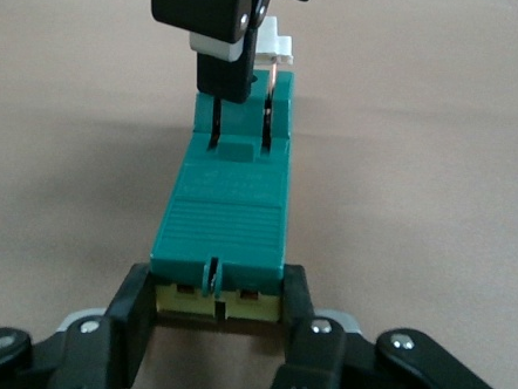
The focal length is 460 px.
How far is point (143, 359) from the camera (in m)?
0.15
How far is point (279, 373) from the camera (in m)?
0.09
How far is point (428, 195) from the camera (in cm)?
21.3
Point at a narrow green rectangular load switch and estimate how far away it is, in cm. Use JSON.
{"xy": [218, 252], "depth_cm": 14.6}
